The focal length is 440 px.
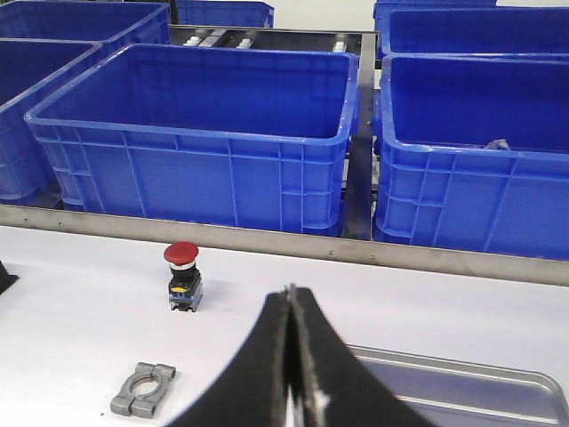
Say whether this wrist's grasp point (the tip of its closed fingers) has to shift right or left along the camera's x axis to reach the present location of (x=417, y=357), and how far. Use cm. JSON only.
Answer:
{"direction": "right", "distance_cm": 13.3}

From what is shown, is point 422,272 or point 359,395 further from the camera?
point 422,272

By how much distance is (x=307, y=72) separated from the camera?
30.38 inches

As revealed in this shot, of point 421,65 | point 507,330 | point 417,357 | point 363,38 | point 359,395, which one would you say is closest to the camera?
point 359,395

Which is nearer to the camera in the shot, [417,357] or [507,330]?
[417,357]

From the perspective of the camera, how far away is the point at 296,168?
0.54 m

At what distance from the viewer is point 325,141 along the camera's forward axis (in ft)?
1.68

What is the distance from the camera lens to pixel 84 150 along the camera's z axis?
1.915ft

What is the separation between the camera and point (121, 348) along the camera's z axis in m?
0.47

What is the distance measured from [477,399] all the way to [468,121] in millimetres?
510

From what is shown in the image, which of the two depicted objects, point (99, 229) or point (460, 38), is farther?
point (460, 38)

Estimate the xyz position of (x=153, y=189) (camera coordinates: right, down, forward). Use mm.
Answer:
(-177, -20, 605)

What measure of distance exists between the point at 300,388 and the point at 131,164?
544 millimetres

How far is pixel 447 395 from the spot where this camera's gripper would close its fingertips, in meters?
0.36

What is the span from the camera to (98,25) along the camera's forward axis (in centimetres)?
111.8

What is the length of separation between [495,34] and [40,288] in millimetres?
989

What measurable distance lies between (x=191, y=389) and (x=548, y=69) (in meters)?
0.70

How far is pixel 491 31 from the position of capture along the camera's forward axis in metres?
0.96

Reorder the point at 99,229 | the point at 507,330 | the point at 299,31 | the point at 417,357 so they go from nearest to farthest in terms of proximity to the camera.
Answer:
the point at 417,357 < the point at 507,330 < the point at 99,229 < the point at 299,31

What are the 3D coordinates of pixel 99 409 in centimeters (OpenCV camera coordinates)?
(-16.6, 18.7, 40.1)

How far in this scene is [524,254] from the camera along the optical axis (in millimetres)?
559

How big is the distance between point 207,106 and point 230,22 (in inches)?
54.64

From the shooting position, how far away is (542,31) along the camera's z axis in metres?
0.94

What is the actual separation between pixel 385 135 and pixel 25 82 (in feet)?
2.49

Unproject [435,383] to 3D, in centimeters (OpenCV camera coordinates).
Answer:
(14.7, 17.3, 42.4)

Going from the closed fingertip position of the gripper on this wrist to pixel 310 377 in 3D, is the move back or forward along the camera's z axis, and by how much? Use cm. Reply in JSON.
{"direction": "back", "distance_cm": 4.2}

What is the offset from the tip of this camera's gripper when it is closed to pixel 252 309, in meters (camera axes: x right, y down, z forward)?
(-0.038, 0.093, 0.400)
